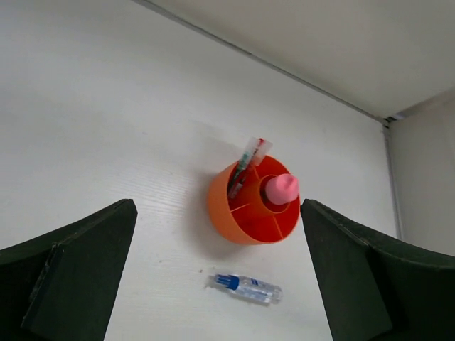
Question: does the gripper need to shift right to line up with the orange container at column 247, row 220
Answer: Yes

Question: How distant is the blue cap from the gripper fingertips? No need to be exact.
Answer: Approximately 0.35 meters

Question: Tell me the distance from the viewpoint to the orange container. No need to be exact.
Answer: Approximately 0.47 meters

